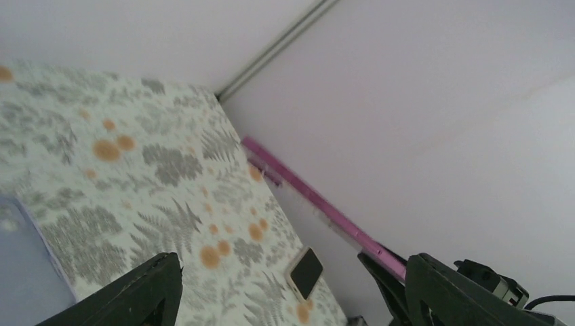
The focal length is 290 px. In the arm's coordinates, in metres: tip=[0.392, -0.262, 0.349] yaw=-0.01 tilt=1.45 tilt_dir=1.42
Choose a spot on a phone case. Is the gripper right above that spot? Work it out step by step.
Phone case: at (36, 293)
Where the gripper would land: below the image
Offset right in the image ≈ -0.029 m
Offset up in the image ≈ 0.106 m
Image right, in the arm's axes = (cos(yaw), sin(yaw)) = (cos(-0.01), sin(-0.01)) = (1.000, -0.010)
Image up, in the arm's axes = (-sin(yaw), cos(yaw)) = (0.010, 1.000)
Move = offset right × image right + offset up × image up = -0.029 × (1.000, -0.010) + 0.106 × (0.010, 1.000) = (-0.028, 0.106) m
Target = tip + move = (0.392, -0.262) + (-0.028, 0.106) = (0.364, -0.156) m
Length of the move = √((-0.028)² + 0.106²) = 0.110 m
Lined up (within 0.02 m)? 0.110 ≥ 0.02, so no
